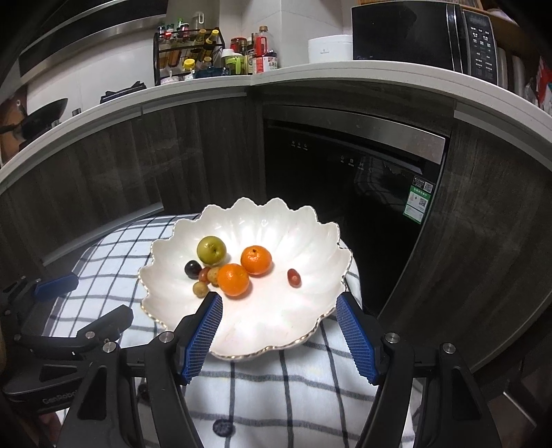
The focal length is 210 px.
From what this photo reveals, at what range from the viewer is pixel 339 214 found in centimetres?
55.1

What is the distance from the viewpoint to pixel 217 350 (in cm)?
18.9

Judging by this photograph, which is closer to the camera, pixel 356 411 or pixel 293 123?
pixel 356 411

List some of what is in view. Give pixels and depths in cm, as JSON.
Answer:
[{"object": "green fruit", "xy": [210, 251], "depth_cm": 31.3}, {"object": "white scalloped bowl", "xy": [276, 327], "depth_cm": 24.2}, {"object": "red grape", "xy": [294, 278], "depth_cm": 29.4}]

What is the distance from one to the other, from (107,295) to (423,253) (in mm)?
614

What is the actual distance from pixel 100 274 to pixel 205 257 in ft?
0.831

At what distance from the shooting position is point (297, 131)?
1.816ft

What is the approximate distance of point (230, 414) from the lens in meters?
0.162

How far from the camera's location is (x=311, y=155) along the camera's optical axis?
1.808 feet

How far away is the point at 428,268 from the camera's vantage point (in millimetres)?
361

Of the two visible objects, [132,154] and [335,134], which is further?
[132,154]

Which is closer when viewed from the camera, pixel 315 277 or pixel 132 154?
pixel 315 277

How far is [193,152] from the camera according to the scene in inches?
24.94

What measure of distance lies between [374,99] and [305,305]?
0.396 meters

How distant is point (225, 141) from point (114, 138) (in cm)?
38.8

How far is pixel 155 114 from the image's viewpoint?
48.8cm

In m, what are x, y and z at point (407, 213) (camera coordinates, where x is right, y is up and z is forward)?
(0.258, 0.049, 0.369)

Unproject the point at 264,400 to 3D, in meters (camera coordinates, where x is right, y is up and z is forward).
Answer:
(-0.015, -0.173, 0.177)
